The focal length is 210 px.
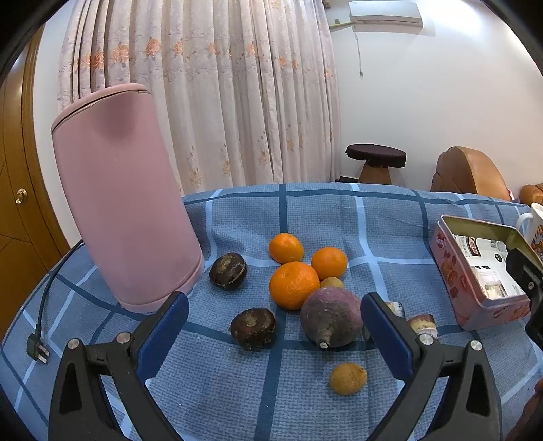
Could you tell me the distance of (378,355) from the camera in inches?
5.26

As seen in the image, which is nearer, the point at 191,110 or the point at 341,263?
the point at 341,263

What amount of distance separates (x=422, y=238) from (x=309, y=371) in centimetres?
23.7

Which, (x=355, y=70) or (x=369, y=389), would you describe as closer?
(x=369, y=389)

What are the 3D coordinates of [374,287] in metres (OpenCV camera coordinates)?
(0.106, 0.056, 0.195)

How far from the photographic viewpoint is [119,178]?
136 millimetres

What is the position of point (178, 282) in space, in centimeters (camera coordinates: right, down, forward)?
(-10.3, 5.3, 20.6)

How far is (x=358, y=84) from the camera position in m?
1.793

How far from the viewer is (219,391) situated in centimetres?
12.0

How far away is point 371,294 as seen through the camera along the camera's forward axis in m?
0.099

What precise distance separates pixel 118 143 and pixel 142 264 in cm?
11.4

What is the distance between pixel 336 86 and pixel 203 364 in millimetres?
2549

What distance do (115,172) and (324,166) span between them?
2.214 m

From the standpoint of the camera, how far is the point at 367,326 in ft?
0.309

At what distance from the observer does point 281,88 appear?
49.09 inches

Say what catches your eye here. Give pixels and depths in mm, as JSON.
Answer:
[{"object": "pink appliance", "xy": [125, 203], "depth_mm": 146}, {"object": "oranges", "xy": [293, 284], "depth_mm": 177}, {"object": "woven blue checked cloth", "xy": [383, 233], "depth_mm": 249}]

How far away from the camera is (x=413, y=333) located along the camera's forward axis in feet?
0.212

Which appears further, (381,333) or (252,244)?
(252,244)
